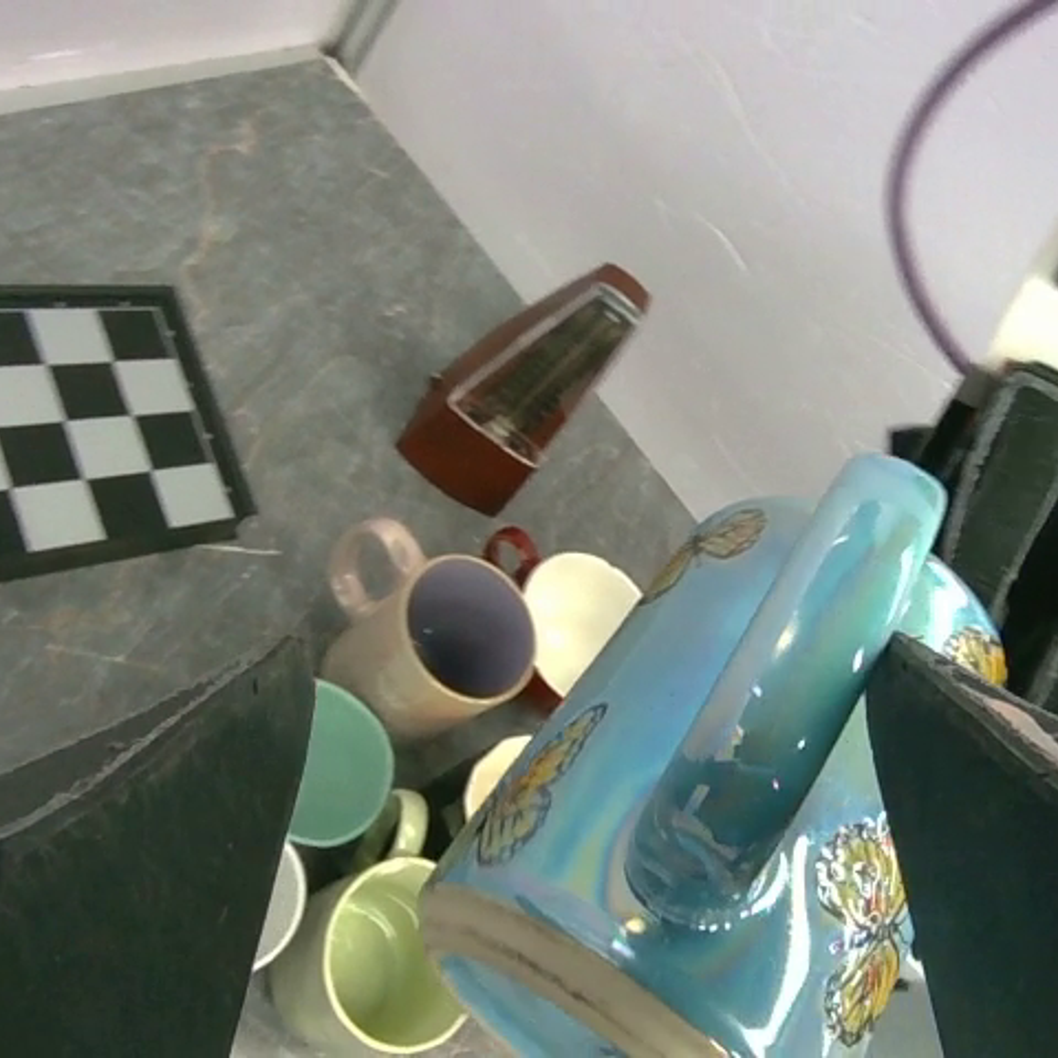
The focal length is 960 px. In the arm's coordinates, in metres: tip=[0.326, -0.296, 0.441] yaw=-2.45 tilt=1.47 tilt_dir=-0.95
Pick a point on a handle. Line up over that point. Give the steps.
Handle: at (783, 662)
Spot straight below the gripper: (72, 969)
Error right in the image ≈ 0.014 m
Error up in the image ≈ -0.009 m, after correcting for the viewing angle (in raw pixels, the point is above the landing spot)
Image right, in the arm's axes = (cos(yaw), sin(yaw)) = (cos(-2.45), sin(-2.45)) = (-0.770, -0.638)
Image up, in the arm's axes = (-sin(yaw), cos(yaw)) = (0.638, -0.770)
Move = error right × image right + error up × image up = 0.014 × (-0.770, -0.638) + (-0.009) × (0.638, -0.770) = (-0.017, -0.002) m
New position = tip + move = (0.326, -0.296) + (-0.017, -0.002) = (0.309, -0.298) m
Distance to move = √((-0.017)² + (-0.002)²) = 0.017 m
Lined up already (within 0.02 m)? 0.017 < 0.02, so yes
